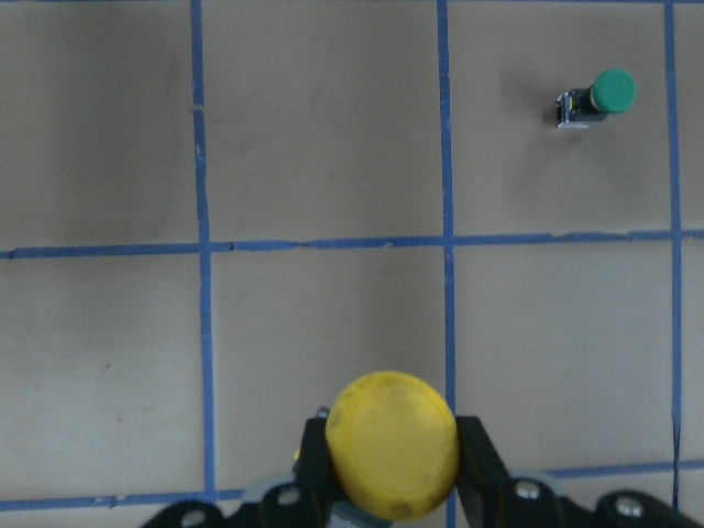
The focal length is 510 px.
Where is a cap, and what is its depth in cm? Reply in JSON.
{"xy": [393, 439], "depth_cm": 13.9}
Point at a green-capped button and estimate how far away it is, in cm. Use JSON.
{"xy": [600, 98], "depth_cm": 44.1}
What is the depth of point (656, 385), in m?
0.53
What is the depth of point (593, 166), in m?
0.52
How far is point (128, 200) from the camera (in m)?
0.49
